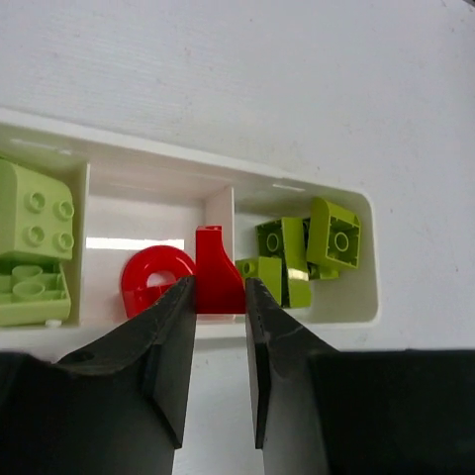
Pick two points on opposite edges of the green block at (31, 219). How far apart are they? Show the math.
Physical size ≈ 4.2 cm
Edge pixels: (29, 260), (35, 172)
Size in the image = √((35 - 29)² + (260 - 172)²) = 88 px
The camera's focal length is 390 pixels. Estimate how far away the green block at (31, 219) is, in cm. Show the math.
Depth = focal length × physical size / size in the image = 390 × 4.2 / 88 = 18.6 cm
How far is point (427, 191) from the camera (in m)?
0.431
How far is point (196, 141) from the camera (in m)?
0.282
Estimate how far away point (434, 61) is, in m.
0.486
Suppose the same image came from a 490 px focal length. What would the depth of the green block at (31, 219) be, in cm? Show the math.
Depth = focal length × physical size / size in the image = 490 × 4.2 / 88 = 23.4 cm
